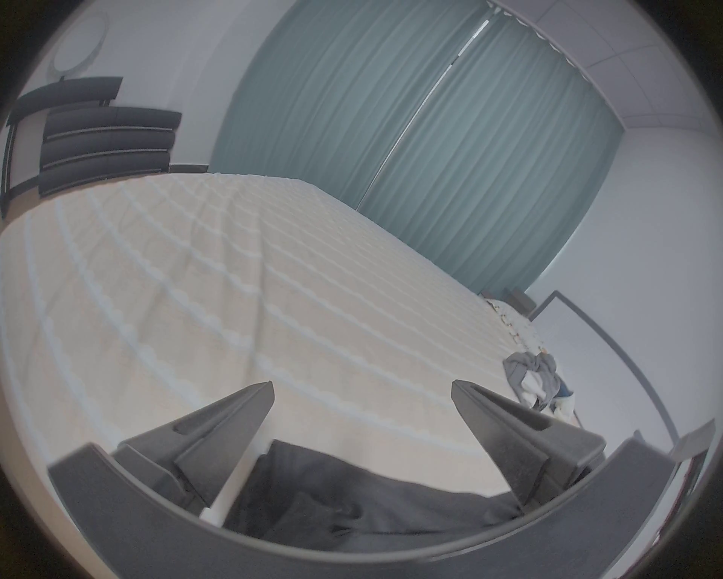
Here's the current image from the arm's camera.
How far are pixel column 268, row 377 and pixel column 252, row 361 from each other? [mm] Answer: Looks like 24mm.
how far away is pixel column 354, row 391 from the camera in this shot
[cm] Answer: Looks like 22.9cm.
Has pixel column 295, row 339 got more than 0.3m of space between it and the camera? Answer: Nope
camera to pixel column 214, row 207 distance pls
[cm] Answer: About 36.4cm from the camera.
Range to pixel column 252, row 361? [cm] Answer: 18.7cm.
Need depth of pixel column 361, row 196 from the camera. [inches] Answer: 57.3in, roughly.
